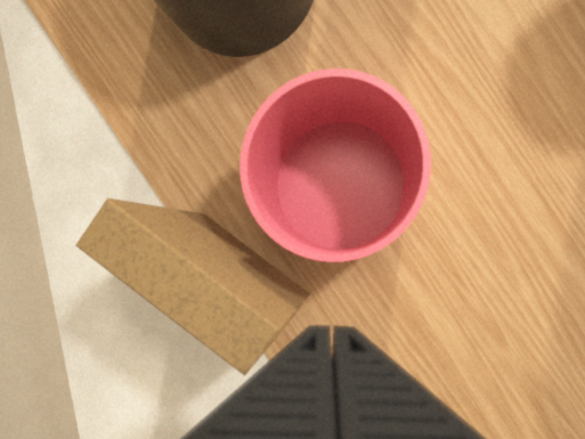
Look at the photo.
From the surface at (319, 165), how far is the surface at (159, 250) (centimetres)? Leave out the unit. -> 12
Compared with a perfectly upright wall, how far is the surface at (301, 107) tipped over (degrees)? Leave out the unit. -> 0
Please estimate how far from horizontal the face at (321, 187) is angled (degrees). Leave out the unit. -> 0
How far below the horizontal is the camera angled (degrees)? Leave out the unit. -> 82
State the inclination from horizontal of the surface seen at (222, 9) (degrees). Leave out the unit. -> 89
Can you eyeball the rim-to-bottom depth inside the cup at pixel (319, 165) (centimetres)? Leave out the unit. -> 7
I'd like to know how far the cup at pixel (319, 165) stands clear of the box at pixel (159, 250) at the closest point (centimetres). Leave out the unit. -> 2
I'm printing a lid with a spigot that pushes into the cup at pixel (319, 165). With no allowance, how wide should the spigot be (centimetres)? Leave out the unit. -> 7
